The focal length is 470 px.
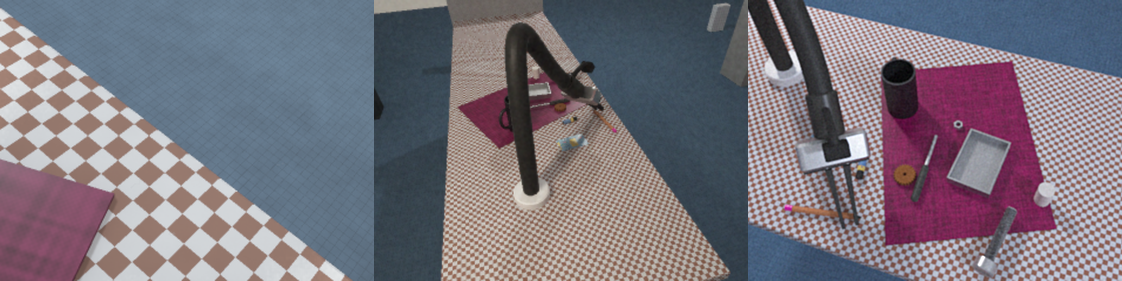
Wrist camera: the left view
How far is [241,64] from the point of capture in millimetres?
1308

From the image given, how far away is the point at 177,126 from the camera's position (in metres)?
1.166

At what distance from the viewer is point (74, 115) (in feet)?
0.693

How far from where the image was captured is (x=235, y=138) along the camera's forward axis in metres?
1.154

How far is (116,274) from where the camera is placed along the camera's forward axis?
0.556 ft

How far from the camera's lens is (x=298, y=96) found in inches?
49.21

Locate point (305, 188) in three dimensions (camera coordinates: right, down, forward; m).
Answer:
(0.281, 0.114, 1.078)

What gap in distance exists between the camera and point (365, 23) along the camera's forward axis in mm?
1456

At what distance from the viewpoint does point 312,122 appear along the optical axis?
3.939 ft

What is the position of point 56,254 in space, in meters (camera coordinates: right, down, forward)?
(-0.046, 0.041, 0.171)

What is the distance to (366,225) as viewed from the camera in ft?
3.368
